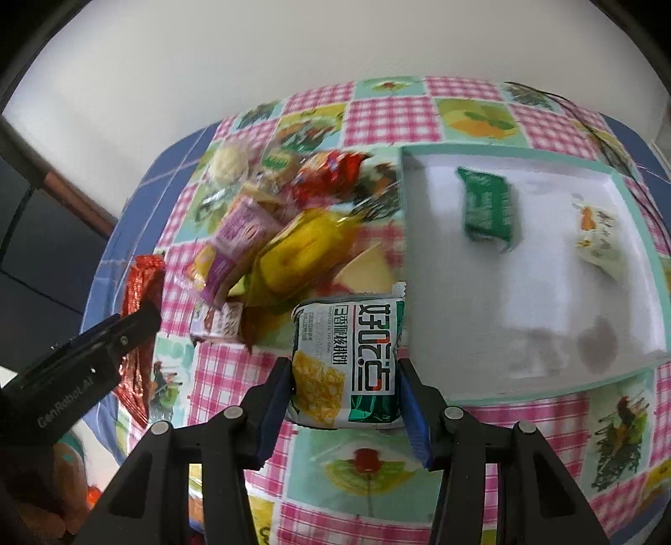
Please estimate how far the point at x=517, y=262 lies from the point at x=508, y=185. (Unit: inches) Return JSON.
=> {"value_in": 3.5}
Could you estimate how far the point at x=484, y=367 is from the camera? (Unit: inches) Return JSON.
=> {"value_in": 6.3}
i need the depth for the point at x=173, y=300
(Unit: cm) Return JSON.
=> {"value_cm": 27.1}
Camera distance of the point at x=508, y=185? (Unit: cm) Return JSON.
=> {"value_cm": 20.4}
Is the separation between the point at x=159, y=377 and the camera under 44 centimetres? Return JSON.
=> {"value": true}
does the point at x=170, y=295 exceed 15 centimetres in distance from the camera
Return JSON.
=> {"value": true}
